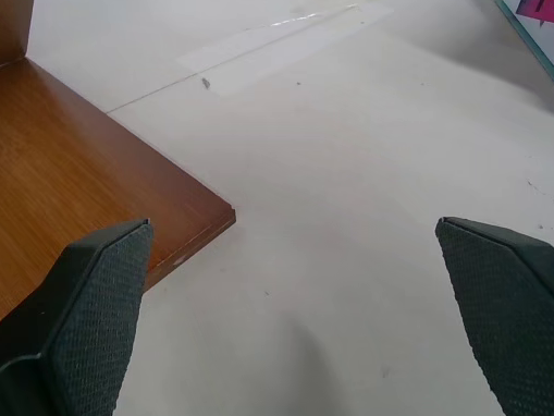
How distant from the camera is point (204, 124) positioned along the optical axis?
223 mm

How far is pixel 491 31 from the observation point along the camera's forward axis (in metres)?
0.30

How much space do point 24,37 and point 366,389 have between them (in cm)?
24.3

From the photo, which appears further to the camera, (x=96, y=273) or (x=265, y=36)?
(x=265, y=36)

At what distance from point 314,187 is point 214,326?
0.251 ft

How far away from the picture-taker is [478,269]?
0.286 ft

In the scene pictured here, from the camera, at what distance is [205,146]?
21.0 cm

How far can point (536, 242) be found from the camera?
0.08 m

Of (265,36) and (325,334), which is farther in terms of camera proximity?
(265,36)

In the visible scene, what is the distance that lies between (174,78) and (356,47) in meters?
0.12

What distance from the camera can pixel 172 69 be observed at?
26.1 cm

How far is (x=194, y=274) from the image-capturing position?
0.16 m

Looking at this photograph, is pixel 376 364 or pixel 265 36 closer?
pixel 376 364

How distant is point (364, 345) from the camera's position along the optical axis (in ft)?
0.47

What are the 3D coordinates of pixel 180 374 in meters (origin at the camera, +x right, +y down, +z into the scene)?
(-0.031, 0.053, 0.135)

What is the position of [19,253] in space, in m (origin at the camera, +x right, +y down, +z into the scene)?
(-0.096, 0.017, 0.155)

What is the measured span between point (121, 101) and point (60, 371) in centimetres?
20.3

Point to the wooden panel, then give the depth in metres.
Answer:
(4,215), 0.168 metres
